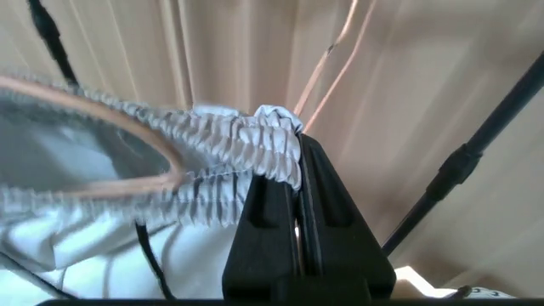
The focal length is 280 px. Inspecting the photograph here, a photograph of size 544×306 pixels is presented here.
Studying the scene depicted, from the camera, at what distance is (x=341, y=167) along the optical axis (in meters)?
0.691

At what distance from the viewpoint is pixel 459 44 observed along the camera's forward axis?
40.8 centimetres

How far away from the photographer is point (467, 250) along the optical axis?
2.324 ft

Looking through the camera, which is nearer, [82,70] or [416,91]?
[416,91]

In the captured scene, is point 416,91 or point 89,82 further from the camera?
point 89,82

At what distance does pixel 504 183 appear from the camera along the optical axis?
0.543m

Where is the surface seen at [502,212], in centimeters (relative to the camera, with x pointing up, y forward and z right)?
(-12.9, 59.7, 50.7)

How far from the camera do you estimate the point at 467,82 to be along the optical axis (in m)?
0.441

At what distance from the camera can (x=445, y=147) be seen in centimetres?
53.2

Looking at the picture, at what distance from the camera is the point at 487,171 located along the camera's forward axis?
53.7 cm

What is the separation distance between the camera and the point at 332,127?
0.616 meters

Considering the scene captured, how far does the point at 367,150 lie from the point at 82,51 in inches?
28.94

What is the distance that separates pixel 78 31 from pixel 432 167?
855 mm

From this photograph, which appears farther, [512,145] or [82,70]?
[82,70]

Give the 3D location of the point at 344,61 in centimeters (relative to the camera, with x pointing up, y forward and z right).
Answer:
(16.9, 50.2, 13.3)

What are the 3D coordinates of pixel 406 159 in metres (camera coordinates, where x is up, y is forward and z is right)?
(-0.011, 0.587, 0.289)

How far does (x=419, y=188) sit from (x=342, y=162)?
0.588 ft

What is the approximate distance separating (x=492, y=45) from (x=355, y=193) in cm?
43.2

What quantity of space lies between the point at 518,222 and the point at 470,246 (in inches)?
5.36

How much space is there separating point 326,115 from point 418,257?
0.551m

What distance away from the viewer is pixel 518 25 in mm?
374
